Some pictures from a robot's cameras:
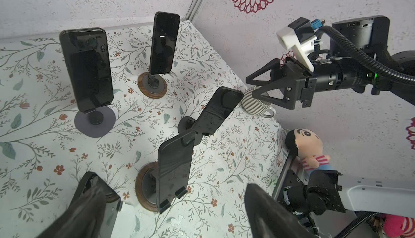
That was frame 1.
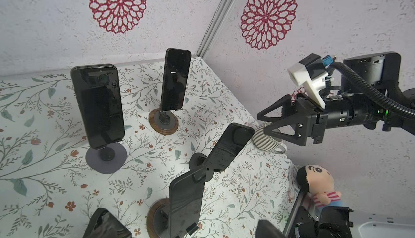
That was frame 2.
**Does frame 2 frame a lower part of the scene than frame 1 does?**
no

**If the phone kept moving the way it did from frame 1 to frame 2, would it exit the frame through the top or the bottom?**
the bottom

